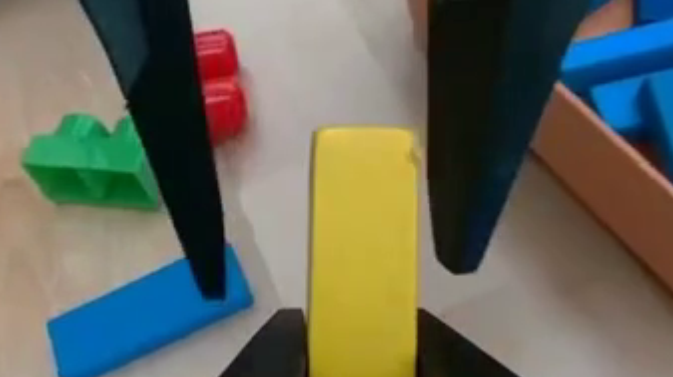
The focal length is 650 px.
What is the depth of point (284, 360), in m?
0.084
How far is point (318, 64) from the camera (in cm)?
33.9
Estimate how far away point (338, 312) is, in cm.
8.7
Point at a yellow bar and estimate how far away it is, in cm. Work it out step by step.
Position in the image: (362, 240)
Edge pixels: (307, 351), (415, 353)
Size in the image = sqrt((415 - 307)^2 + (353 - 351)^2) = 108 px
Real size: about 1.5 cm
Depth = focal length * real size / size in the image = 650 * 1.5 / 108 = 9.0 cm
